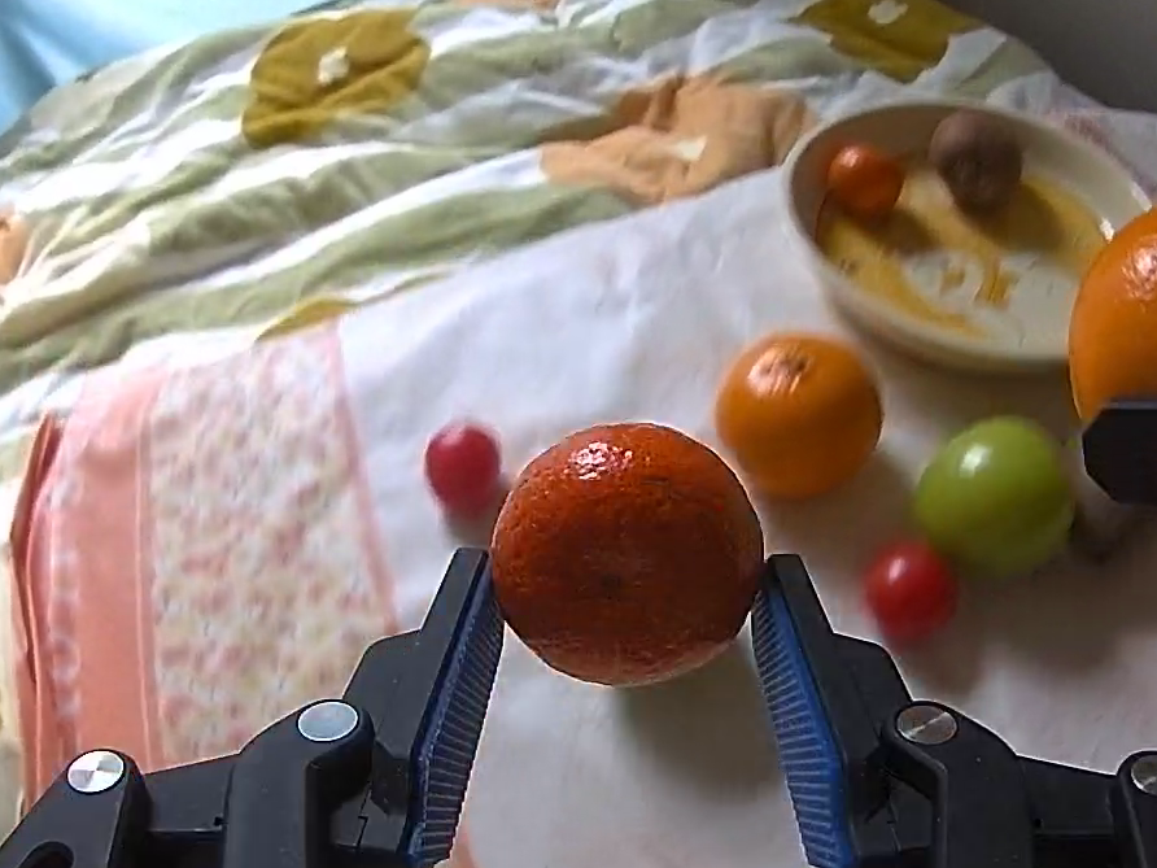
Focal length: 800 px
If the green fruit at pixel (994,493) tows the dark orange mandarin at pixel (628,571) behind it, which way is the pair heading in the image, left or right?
Right
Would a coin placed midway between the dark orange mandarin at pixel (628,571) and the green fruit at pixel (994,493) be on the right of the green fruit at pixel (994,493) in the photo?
No
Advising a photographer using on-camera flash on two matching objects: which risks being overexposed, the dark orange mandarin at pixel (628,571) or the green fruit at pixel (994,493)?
The dark orange mandarin
